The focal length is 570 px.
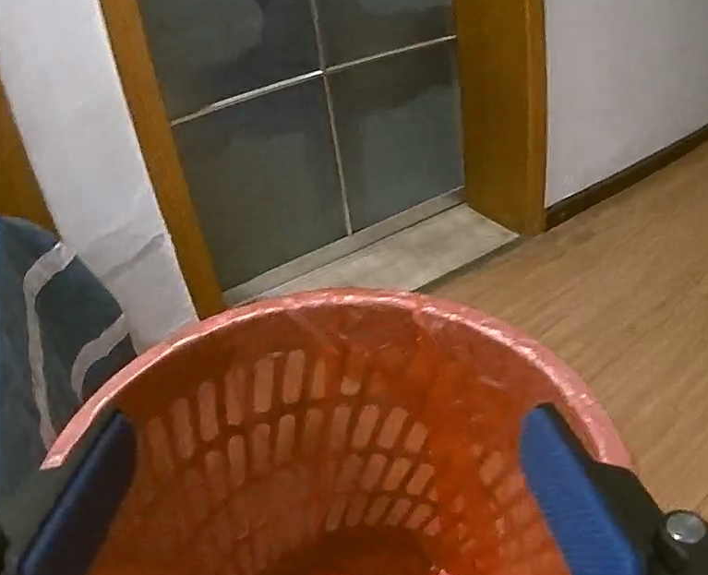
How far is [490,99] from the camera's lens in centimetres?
153.1

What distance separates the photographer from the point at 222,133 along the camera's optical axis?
1340 millimetres

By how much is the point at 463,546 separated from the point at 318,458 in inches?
5.26

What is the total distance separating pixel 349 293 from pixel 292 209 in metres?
1.260

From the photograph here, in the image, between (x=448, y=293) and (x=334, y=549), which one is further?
(x=448, y=293)

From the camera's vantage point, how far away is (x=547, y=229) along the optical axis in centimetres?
171.7

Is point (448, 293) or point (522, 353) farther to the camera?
point (448, 293)

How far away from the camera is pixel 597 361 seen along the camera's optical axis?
1.246 metres

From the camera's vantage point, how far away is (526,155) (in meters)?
1.508

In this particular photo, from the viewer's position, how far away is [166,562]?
12.24 inches

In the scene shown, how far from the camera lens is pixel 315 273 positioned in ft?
5.446

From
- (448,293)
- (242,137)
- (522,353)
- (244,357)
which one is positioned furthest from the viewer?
(448,293)

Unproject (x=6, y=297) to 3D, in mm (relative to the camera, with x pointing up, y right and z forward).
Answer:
(-11, -289, 411)

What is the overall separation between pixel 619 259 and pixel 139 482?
1.545m

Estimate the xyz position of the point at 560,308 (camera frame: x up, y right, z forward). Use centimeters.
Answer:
(-5.8, 54.1, 141.7)

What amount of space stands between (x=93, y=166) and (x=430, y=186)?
44.00 inches

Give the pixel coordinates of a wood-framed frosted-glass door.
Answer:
(278, 34)

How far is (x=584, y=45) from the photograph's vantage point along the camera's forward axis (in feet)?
4.783
